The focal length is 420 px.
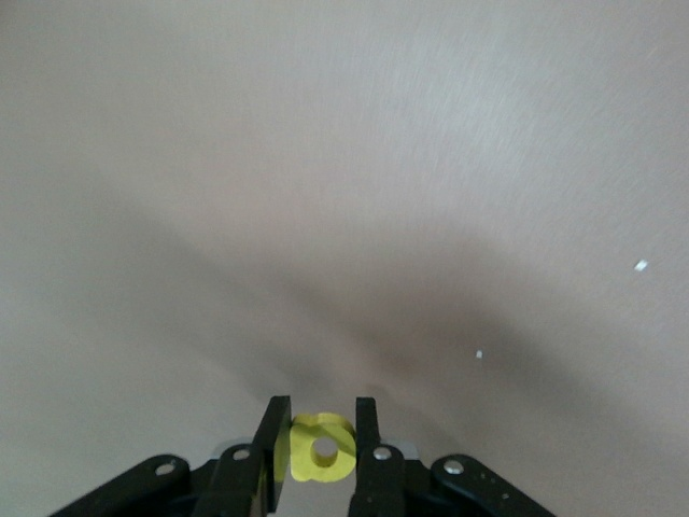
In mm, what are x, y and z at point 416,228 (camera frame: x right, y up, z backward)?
(27, 14, -168)

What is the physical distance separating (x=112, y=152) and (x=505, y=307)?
18.6 cm

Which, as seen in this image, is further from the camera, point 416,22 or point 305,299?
point 305,299

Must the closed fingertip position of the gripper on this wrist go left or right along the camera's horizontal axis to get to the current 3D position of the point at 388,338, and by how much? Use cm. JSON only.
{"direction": "right", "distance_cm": 2.7}

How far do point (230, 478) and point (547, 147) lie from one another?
151mm

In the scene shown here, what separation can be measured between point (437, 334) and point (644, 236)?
0.084 m

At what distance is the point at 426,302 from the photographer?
0.172 m

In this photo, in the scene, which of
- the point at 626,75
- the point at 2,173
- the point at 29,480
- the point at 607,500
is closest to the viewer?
the point at 626,75

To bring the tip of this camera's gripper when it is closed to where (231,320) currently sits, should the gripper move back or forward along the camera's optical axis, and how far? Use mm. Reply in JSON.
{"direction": "forward", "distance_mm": 26}

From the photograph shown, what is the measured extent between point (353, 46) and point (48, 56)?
142mm

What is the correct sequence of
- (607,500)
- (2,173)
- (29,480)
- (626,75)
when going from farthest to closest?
(29,480)
(2,173)
(607,500)
(626,75)

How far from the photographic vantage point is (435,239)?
0.549 feet

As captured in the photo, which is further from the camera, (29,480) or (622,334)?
(29,480)

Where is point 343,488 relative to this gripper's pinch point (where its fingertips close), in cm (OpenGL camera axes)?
(0.9, -4.2, -2.8)

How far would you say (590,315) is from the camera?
0.160 meters

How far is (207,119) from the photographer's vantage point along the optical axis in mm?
179

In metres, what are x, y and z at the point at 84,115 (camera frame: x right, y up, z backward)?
(-0.121, 0.068, -0.191)

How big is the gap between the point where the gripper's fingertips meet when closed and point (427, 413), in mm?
47

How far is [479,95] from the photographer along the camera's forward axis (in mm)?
156

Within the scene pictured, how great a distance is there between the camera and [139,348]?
20.3cm

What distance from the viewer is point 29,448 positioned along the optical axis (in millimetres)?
227

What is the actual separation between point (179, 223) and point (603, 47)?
0.596ft

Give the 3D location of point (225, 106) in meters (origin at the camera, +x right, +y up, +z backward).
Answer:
(-0.052, 0.067, -0.176)

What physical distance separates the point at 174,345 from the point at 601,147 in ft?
0.652

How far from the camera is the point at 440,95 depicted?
0.159 m

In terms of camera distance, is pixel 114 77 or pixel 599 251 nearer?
pixel 599 251

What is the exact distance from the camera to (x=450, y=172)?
0.532 feet
